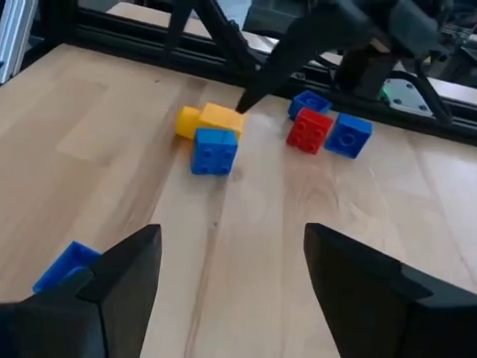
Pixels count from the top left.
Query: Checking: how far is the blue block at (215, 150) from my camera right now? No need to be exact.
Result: 25 cm
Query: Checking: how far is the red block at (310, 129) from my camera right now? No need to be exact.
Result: 30 cm
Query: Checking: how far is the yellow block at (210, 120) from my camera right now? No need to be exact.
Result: 26 cm
